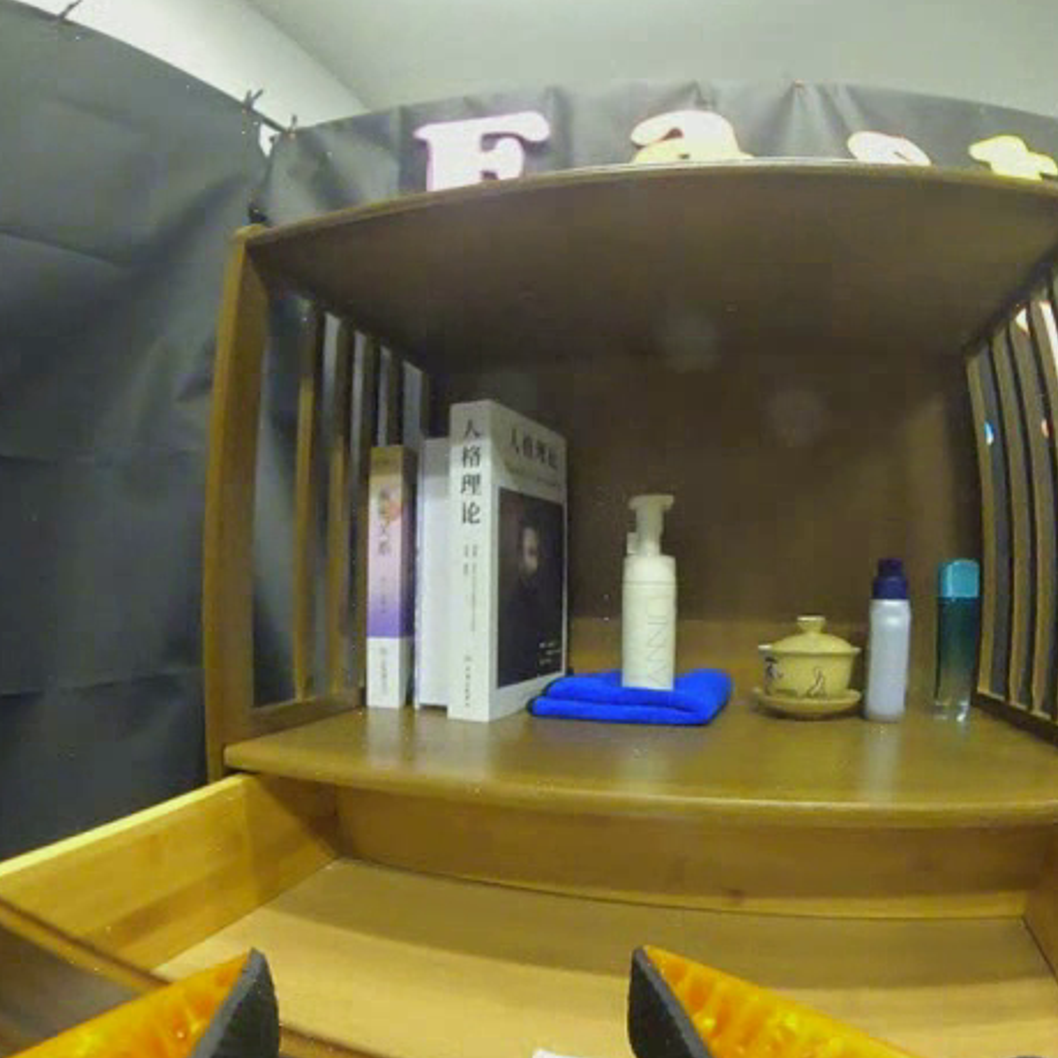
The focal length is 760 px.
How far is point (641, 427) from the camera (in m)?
0.681
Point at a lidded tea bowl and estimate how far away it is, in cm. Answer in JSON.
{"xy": [810, 667], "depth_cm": 52.2}
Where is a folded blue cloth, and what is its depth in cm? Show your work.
Pixel: (635, 699)
Edge pixels: (538, 698), (727, 698)
Size in pixels = 727 - 538 = 189 px
Physical size ≈ 14.4 cm
Depth = focal length × physical size / size in pixels = 760 × 14.4 / 189 = 57.9 cm
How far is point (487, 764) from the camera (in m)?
0.430
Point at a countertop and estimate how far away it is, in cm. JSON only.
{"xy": [704, 764], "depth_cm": 41.6}
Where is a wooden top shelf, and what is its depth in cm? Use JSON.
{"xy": [681, 233], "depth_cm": 39.4}
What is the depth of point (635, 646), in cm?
59.4
